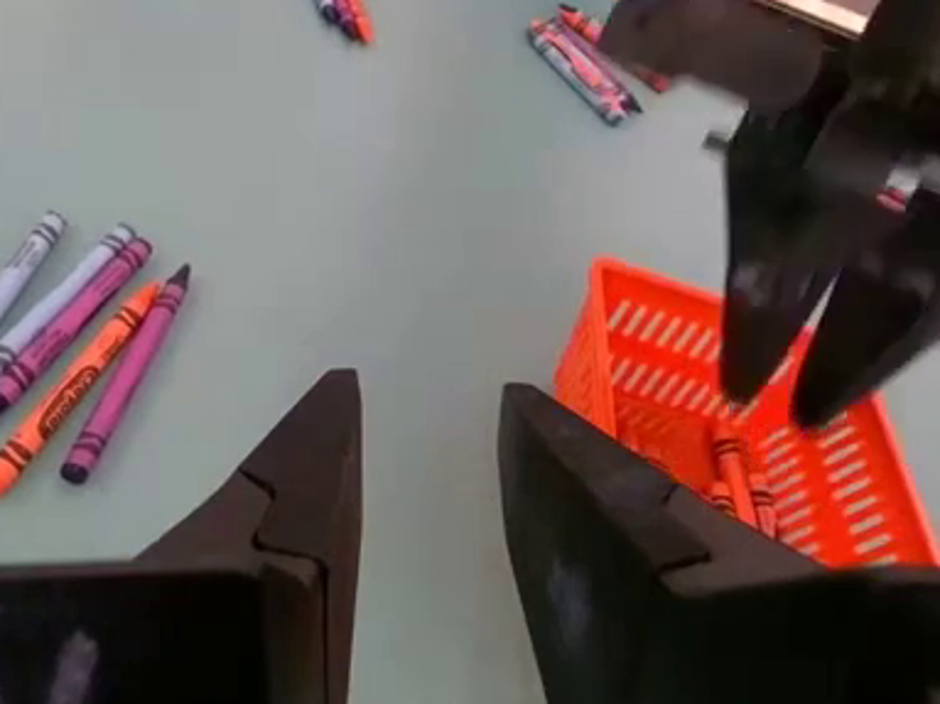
Hand cam up/down from the gripper's centerline for the orange crayon seen at 3,469 = down
Hand cam up/down from the gripper's centerline for the purple crayon seen at 101,423 = down
required lateral move for the orange crayon seen at 3,469 = left
forward TCP travel left to the purple crayon seen at 101,423 (m) = 0.118
lateral correction for the orange basket seen at 636,371 (m; count right as positive) = +0.094
the orange crayon seen at 3,469 ahead of fingertips along the approach axis (m) = 0.099
fingertips to the orange basket seen at 636,371 along approach axis (m) = 0.183
the purple crayon seen at 101,423 left or right of hand = left
